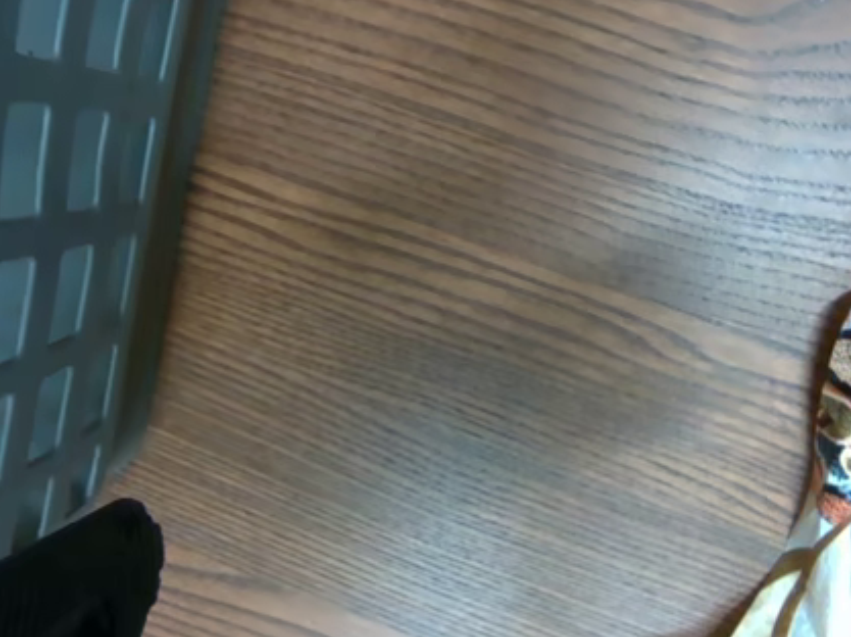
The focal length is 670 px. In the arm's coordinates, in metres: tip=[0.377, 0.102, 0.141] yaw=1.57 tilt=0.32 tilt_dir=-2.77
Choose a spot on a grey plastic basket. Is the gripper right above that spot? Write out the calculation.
Grey plastic basket: at (23, 150)
Where the gripper would land: (557, 335)
Offset right in the image ~ -0.116 m
Offset up in the image ~ 0.058 m
Image right, in the arm's axes = (cos(yaw), sin(yaw)) = (cos(1.57), sin(1.57)) = (0.001, 1.000)
Image up, in the arm's axes = (-sin(yaw), cos(yaw)) = (-1.000, 0.001)
Move = offset right * image right + offset up * image up = -0.116 * (0.001, 1.000) + 0.058 * (-1.000, 0.001) = (-0.058, -0.116) m
Target = tip + move = (0.377, 0.102) + (-0.058, -0.116) = (0.319, -0.014) m
Length of the move = sqrt((-0.058)**2 + (-0.116)**2) = 0.130 m
Lined up (within 0.02 m)? 0.130 >= 0.02, so no
